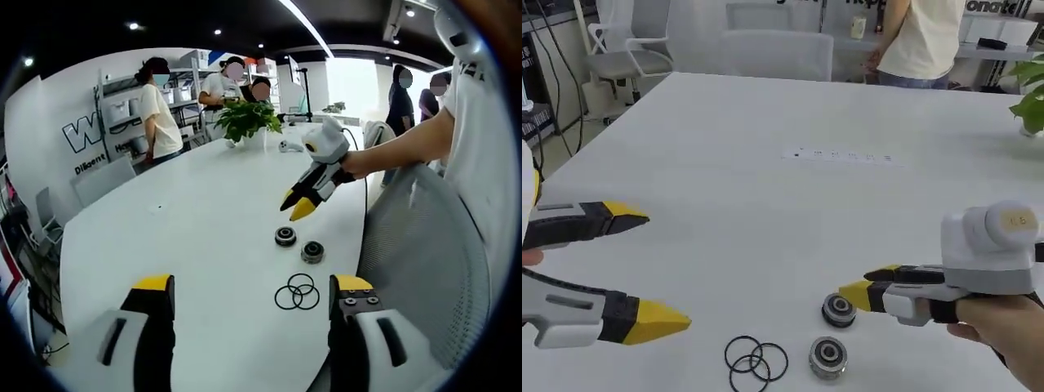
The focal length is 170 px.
lens-to-potted plant at pixel x=244, y=119 distance	84.4 centimeters
lens-to-pixel x=267, y=259 distance	30.9 centimeters
lens-to-pixel x=228, y=181 distance	62.8 centimeters
lens-to-pixel x=367, y=244 distance	32.2 centimeters
lens-to-pixel x=278, y=63 distance	456.4 centimeters
lens-to-pixel x=366, y=222 distance	37.0 centimeters
camera distance pixel x=343, y=91 minus pixel x=205, y=180	348.4 centimeters
